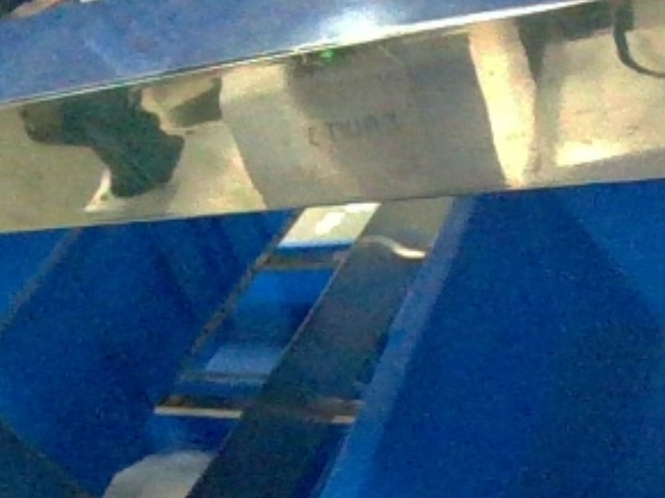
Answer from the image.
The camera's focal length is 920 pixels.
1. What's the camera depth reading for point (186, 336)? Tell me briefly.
Roughly 850 mm from the viewpoint.
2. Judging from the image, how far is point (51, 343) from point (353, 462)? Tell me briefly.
The distance is about 351 mm.
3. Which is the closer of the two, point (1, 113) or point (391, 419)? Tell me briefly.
Point (1, 113) sits closer.
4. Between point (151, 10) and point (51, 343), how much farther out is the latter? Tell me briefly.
Roughly 452 mm farther from the camera.
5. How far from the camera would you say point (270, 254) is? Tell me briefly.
Roughly 993 mm from the viewpoint.
